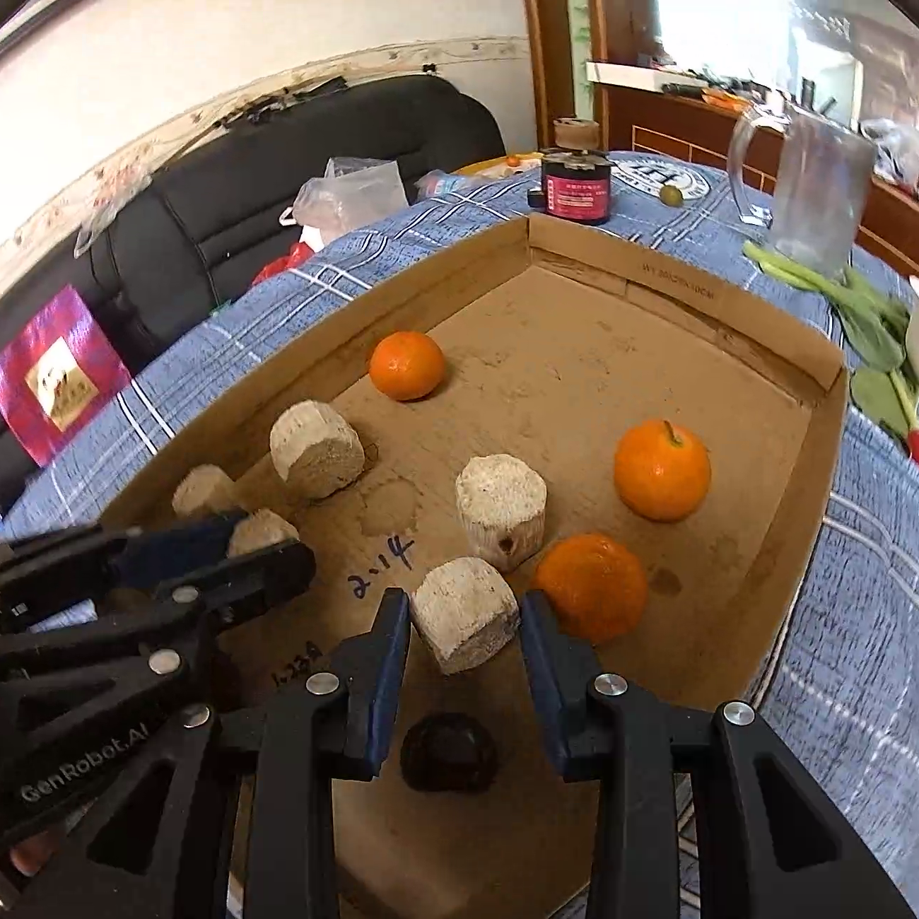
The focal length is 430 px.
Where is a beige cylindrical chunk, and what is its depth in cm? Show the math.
Position in the image: (500, 495)
Endpoints: (459, 512), (544, 512)
Apparent size = 544 − 459 = 85 px
Physical size ≈ 2.6 cm
Depth = focal length × physical size ÷ apparent size = 430 × 2.6 ÷ 85 = 13.2 cm
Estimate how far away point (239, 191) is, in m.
0.718
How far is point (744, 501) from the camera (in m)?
0.147
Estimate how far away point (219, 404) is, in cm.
16.5
